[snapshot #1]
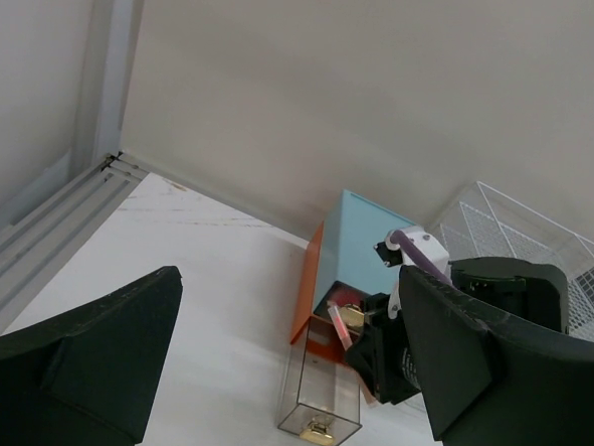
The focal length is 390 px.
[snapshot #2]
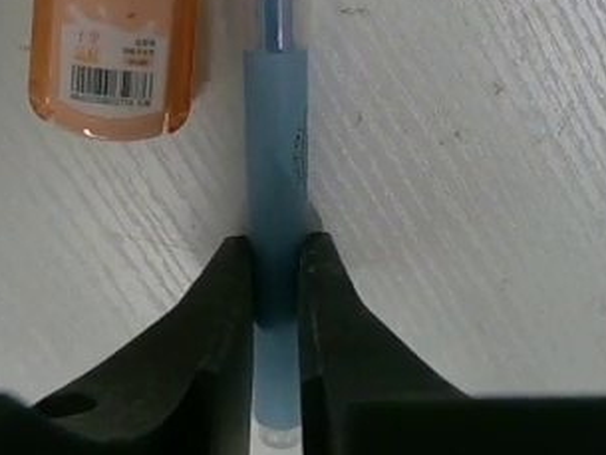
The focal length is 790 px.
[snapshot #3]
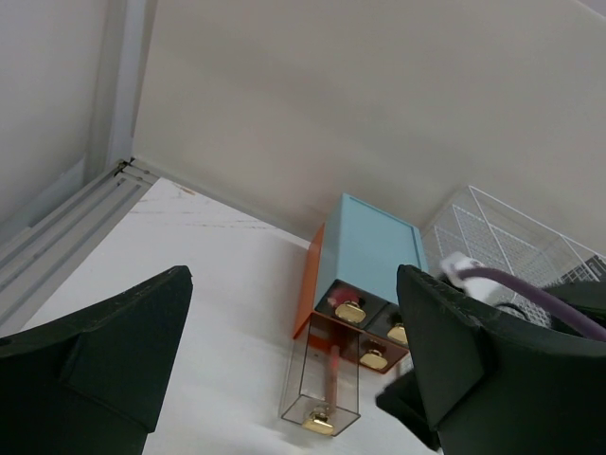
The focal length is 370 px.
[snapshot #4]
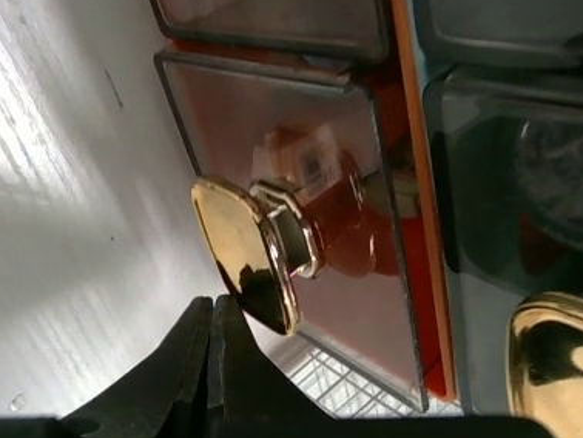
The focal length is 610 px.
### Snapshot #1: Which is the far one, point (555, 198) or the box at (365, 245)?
point (555, 198)

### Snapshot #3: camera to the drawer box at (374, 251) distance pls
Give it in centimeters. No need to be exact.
57

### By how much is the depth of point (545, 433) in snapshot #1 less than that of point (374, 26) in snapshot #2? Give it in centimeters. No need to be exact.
7

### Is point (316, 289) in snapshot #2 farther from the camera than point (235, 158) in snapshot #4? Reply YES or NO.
NO

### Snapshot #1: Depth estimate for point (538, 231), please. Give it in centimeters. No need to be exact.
71

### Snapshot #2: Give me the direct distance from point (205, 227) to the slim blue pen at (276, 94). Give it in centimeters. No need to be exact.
3

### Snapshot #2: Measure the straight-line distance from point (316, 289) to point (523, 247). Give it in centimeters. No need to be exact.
5

